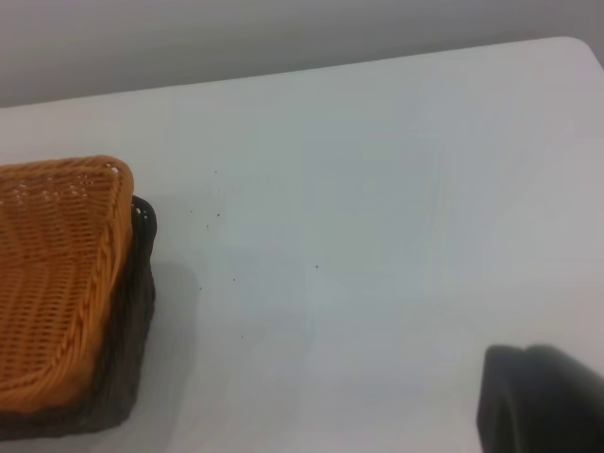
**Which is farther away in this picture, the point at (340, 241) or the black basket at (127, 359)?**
The more distant is the point at (340, 241).

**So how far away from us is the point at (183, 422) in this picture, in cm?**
It's roughly 40.1 cm from the lens.

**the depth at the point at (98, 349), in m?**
Somewhere near 0.340 m.

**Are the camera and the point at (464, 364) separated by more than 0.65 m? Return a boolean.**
False

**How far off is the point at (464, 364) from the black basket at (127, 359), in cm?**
About 23.0 cm, straight-line.

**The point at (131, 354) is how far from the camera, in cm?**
Roughly 38.1 cm from the viewpoint.

